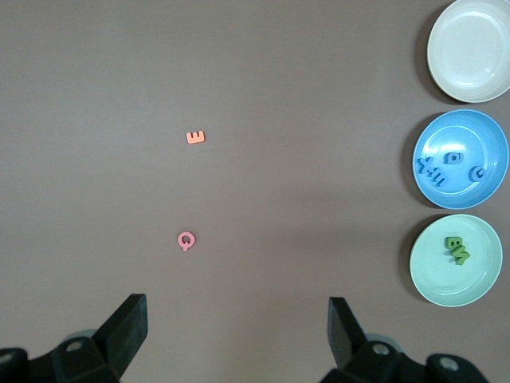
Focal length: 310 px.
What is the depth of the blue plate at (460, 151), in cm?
61.7
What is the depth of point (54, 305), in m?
0.623
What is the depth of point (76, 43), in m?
0.565
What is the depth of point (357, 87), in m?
0.602
